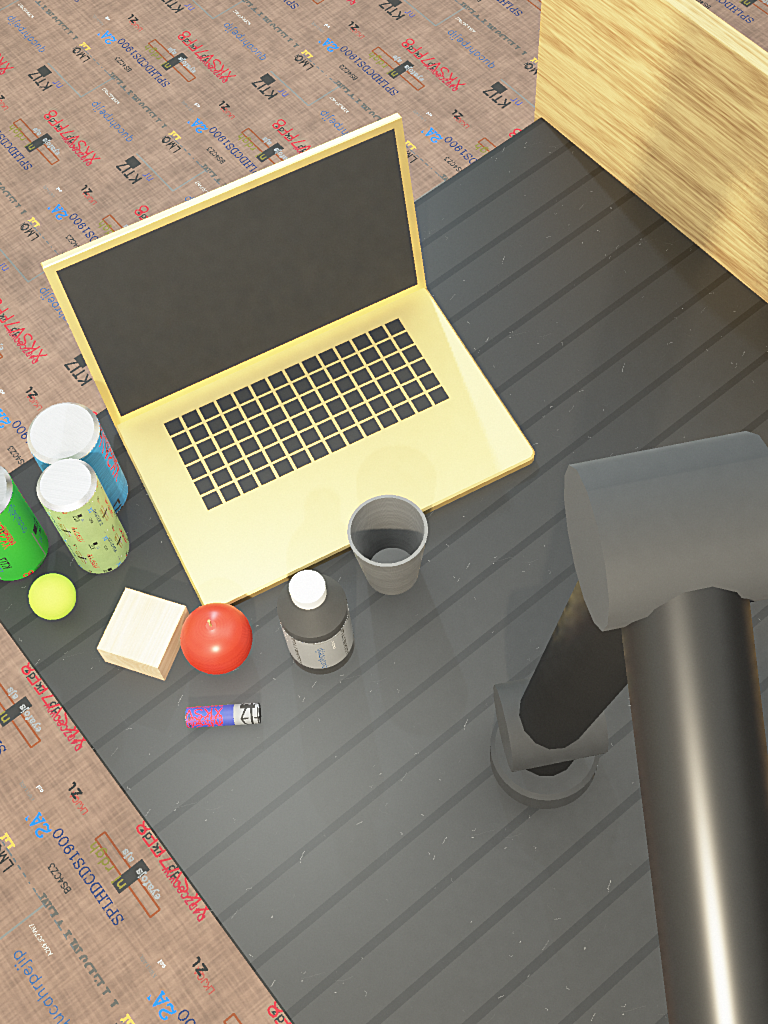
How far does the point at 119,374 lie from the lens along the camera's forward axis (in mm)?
1274

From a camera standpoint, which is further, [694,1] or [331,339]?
[331,339]

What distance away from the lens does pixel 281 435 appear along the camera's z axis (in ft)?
4.273

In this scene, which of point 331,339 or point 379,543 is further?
point 331,339

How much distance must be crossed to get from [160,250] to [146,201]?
4.890 feet

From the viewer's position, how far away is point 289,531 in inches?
49.34

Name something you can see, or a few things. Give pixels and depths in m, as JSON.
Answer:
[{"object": "block", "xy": [144, 634], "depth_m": 1.189}, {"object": "can", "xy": [83, 515], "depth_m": 1.155}]

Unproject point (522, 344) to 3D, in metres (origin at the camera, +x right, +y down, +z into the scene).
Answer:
(0.142, -0.171, 1.352)

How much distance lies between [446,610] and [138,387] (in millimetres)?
374

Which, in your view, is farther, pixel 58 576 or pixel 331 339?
pixel 331 339

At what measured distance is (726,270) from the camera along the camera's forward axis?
138.2 cm

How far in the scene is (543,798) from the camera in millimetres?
1101

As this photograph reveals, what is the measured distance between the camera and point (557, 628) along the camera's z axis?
2.505 feet

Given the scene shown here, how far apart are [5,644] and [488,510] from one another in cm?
118.7

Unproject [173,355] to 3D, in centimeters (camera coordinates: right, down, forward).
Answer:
(-20.5, -15.2, 128.8)

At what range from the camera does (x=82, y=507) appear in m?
1.145

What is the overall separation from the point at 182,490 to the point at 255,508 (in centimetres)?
7.5

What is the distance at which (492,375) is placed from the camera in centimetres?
133.7
